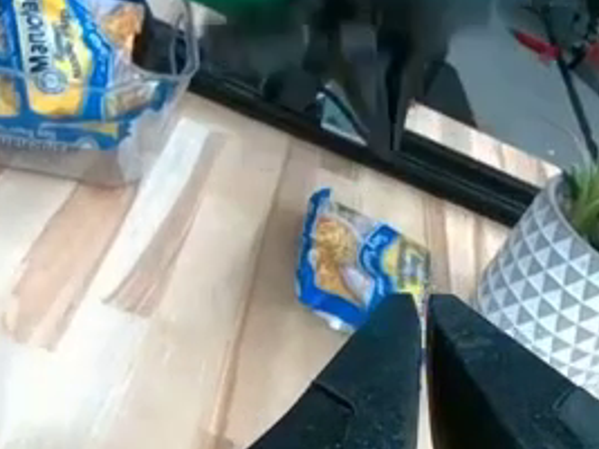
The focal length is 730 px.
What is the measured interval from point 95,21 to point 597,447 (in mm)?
540

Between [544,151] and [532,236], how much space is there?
9.284 feet

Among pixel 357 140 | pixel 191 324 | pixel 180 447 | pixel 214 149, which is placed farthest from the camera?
pixel 357 140

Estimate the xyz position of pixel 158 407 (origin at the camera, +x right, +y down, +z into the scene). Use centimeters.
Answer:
(-7.8, 10.2, 42.0)

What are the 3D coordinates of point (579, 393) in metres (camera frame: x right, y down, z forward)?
(0.028, 0.017, 0.072)

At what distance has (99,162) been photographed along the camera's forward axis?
53.1cm

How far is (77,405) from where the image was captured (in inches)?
15.77

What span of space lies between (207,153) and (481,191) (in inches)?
11.24

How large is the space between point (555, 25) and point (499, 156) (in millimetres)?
4118

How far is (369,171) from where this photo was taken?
0.703m

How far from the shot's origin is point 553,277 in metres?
0.516

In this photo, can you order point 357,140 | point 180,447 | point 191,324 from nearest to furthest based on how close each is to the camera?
point 180,447, point 191,324, point 357,140

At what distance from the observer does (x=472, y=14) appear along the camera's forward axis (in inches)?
13.56

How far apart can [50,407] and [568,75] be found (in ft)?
14.030

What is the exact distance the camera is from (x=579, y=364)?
0.536 meters

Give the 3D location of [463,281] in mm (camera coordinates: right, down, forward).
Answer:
(143, 49, 623)

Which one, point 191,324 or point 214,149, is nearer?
point 191,324

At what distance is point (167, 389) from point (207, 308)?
0.239 feet

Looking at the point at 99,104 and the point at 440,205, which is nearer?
the point at 99,104

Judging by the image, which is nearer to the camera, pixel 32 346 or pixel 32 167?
pixel 32 346

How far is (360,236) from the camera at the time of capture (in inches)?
22.10

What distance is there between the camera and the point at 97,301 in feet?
1.502

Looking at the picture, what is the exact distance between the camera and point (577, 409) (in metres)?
0.068
